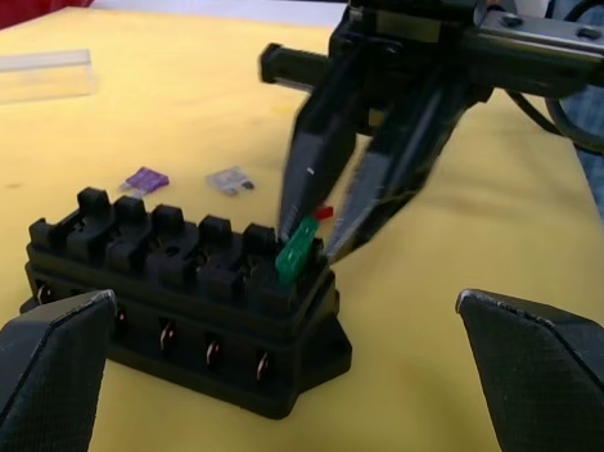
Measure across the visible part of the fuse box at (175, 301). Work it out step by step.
True span ≈ 10.2 cm
Edge pixels: (26, 269), (349, 340)
Span in the image = √((349 - 26)² + (340 - 269)²) = 331 px
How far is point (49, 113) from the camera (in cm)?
32.4
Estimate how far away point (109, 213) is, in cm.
16.6
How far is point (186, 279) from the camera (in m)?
0.137
